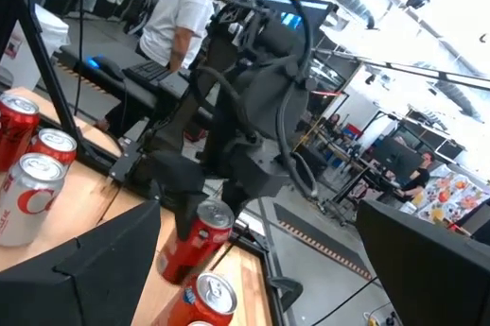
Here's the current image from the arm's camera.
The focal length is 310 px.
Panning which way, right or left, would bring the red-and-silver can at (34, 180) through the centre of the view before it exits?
left
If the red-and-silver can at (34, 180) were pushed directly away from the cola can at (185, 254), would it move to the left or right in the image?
left
